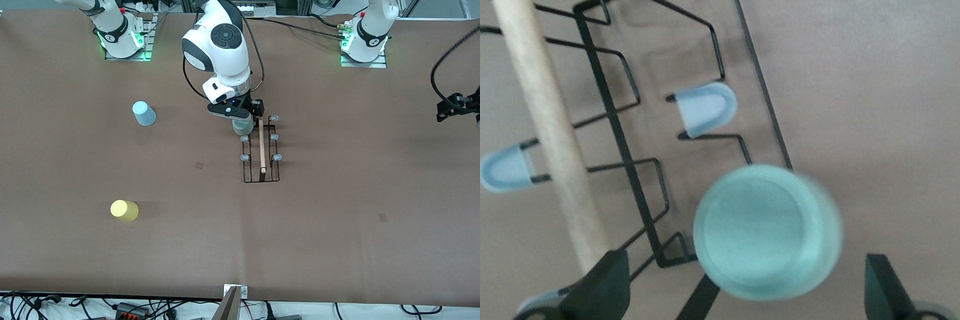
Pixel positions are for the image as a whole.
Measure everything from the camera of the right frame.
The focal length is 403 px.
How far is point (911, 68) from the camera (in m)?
0.310
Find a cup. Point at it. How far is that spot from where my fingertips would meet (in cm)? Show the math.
Where the fingertips would meet: at (750, 262), depth ≈ 16.4 cm
Cup: at (766, 231), depth ≈ 21.8 cm
Forward = object depth − fingertip depth = 21.8 − 16.4 = 5.4 cm
Right of the fingertips ≈ 0.5 cm
Down from the fingertips ≈ 0.3 cm
Distance = √(forward² + right² + down²) = √(5.4² + 0.5² + 0.3²) = 5.4 cm
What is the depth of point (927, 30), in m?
0.306
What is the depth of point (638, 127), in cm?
34.0
